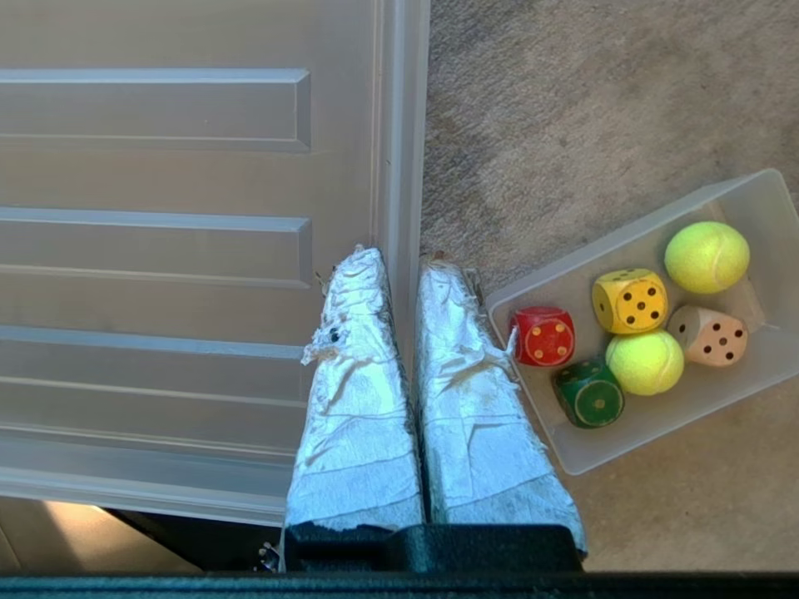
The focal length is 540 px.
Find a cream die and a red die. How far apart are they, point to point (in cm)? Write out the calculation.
Cream die: at (708, 335), depth ≈ 47.1 cm
Red die: at (542, 337), depth ≈ 47.7 cm
Offset across the image ≈ 14.7 cm
Depth offset = 47.7 - 47.1 = 0.6 cm
Straight-line distance = sqrt(offset across the image^2 + depth offset^2) = sqrt(14.7^2 + 0.6^2) = 14.7 cm
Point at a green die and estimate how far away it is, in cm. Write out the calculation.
Pixel: (588, 394)
Edges: (574, 363), (605, 425)
Apparent span = sqrt((605 - 574)^2 + (425 - 363)^2) = 69 px
Real span ≈ 6.1 cm
Depth = focal length * real span / apparent span = 540 * 6.1 / 69 = 47.7 cm
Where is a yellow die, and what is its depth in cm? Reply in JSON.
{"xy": [629, 301], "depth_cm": 46.9}
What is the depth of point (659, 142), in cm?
49.6
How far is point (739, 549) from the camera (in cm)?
56.1
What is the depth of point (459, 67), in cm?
49.0
